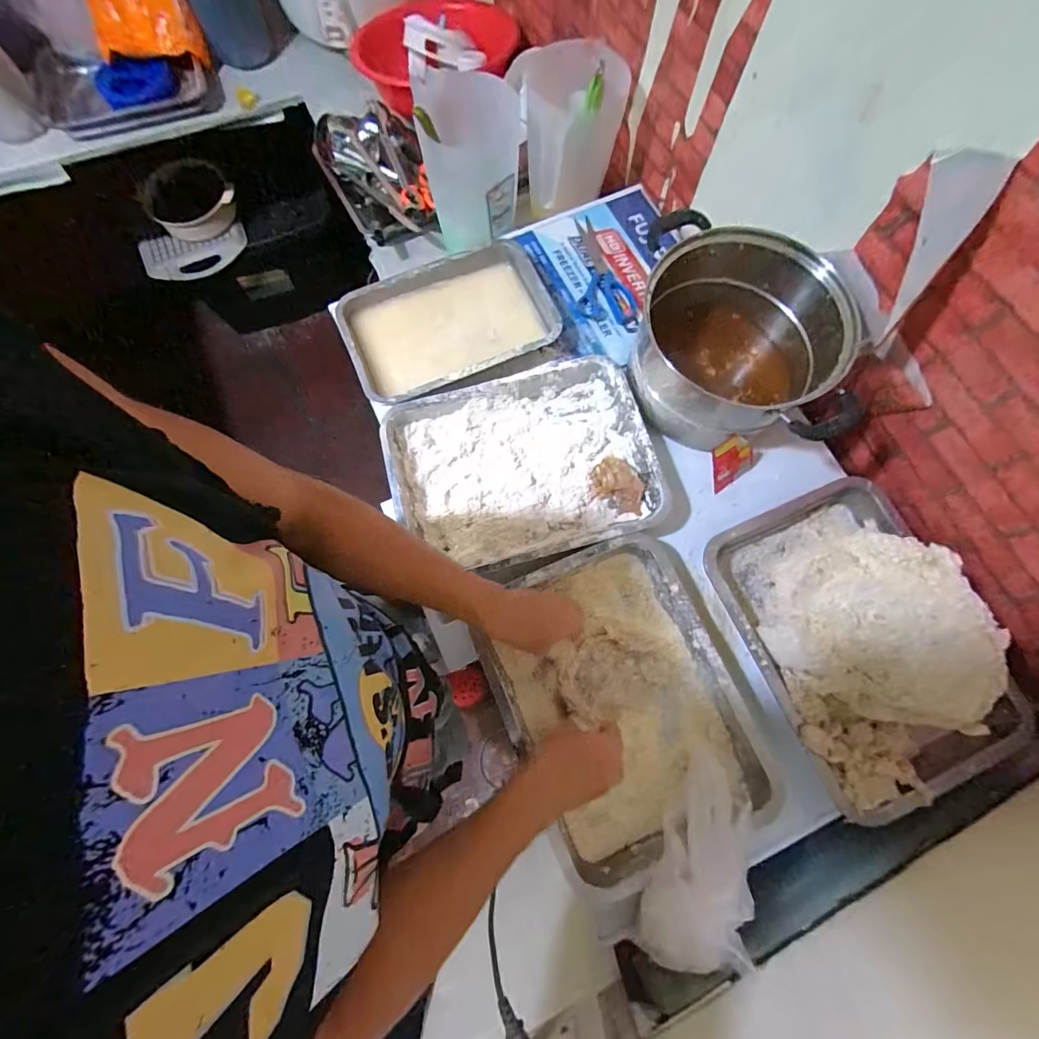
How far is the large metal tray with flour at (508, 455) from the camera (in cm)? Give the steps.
Opposite edges: (395, 510), (651, 439)
Actual size parallel to the image plane: about 36.9 cm
Size in pixels = sqrt((651 - 395)^2 + (510 - 439)^2) = 266 px
Focal length: about 450 px
Depth = focal length * actual size / size in pixels = 450 * 36.9 / 266 = 62.4 cm
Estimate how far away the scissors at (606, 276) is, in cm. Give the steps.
Opposite edges: (576, 224), (634, 327)
Actual size parallel to the image plane: about 19.3 cm
Size in pixels = sqrt((634 - 576)^2 + (327 - 224)^2) = 118 px
Depth = focal length * actual size / size in pixels = 450 * 19.3 / 118 = 73.6 cm
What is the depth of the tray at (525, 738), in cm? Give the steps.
Opposite edges: (518, 577), (644, 876)
Actual size parallel to the image plane: about 39.6 cm
Size in pixels = sqrt((644 - 518)^2 + (876 - 577)^2) = 324 px
Depth = focal length * actual size / size in pixels = 450 * 39.6 / 324 = 55.0 cm
